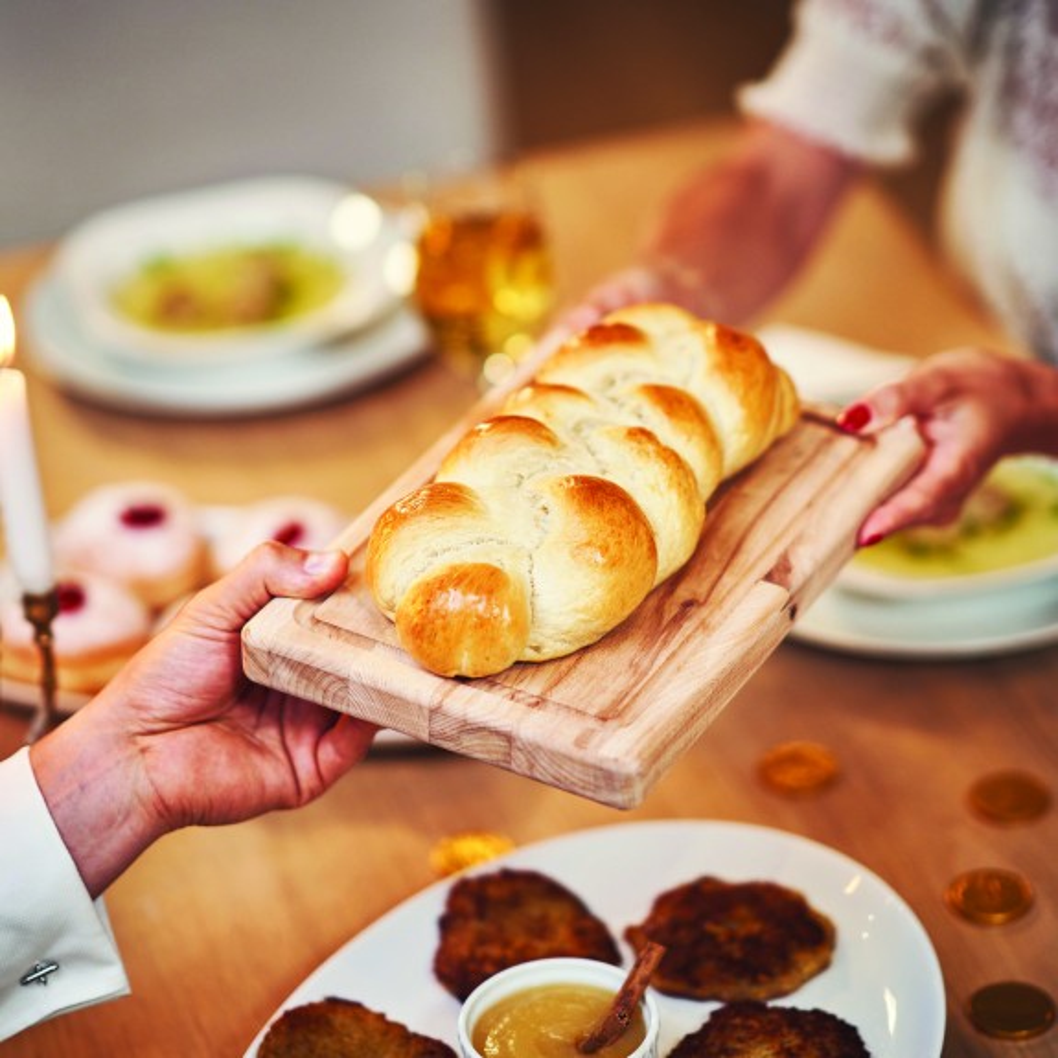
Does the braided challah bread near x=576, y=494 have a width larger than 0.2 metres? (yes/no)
no
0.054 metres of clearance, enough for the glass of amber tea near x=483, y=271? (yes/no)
no
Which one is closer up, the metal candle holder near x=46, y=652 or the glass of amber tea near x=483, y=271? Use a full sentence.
Comparing how far the metal candle holder near x=46, y=652 and the glass of amber tea near x=483, y=271 are from the camera, the nearer is the metal candle holder.
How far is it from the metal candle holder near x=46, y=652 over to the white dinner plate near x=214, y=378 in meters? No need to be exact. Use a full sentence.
The 3D distance between the metal candle holder near x=46, y=652 and the white dinner plate near x=214, y=378 comes to 0.4 metres.
